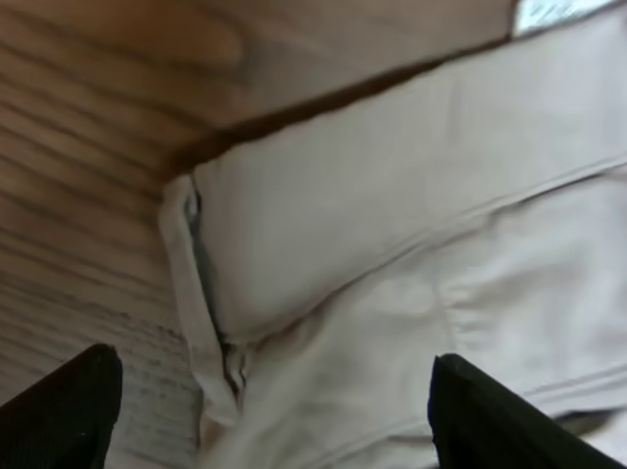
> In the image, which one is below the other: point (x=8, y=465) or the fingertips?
Point (x=8, y=465) appears below the fingertips in the image.
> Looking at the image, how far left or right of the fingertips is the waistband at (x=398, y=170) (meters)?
I'd say 0.031 meters right.
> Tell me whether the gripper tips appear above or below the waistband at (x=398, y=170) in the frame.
In the frame, the gripper tips are below the waistband at (x=398, y=170).
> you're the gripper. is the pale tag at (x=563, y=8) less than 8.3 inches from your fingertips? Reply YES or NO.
YES
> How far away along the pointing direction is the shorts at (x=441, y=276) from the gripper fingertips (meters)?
The shorts at (x=441, y=276) is 0.038 meters ahead.
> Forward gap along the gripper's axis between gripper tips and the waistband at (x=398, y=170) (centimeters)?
Still 4.4 centimeters.
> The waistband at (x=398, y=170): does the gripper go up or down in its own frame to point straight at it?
It's up in the gripper's frame.
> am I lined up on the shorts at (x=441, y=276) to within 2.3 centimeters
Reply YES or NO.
NO
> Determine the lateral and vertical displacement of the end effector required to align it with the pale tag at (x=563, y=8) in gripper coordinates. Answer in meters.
Go 0.077 meters right and 0.062 meters up.
